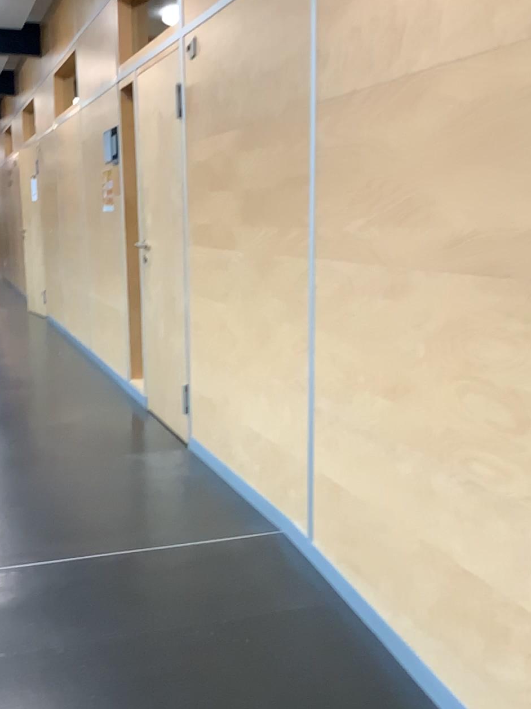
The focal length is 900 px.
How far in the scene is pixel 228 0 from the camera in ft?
11.7

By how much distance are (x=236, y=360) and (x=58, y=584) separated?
1311 millimetres

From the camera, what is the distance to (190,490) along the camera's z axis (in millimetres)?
3986

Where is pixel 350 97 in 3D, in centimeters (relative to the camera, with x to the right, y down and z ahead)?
(25, -76, 270)

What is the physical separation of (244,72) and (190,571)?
6.32 ft

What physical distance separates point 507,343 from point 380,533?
89 centimetres

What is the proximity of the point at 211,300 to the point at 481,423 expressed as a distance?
2.28m

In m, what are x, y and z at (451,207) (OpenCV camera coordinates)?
(0.45, -0.36, 2.21)

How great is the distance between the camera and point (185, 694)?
2.40 metres

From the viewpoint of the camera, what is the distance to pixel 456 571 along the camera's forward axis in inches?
89.3

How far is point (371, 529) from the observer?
2728 millimetres

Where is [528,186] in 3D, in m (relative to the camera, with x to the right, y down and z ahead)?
(0.56, -0.35, 1.92)

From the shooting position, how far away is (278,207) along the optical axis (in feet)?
10.7

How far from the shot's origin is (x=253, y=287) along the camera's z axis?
3.61 metres

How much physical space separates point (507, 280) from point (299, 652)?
1285 mm

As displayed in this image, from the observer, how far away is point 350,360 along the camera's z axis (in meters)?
2.81

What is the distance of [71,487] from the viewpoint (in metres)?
3.97

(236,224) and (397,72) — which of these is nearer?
(397,72)

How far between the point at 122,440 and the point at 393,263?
8.61 ft
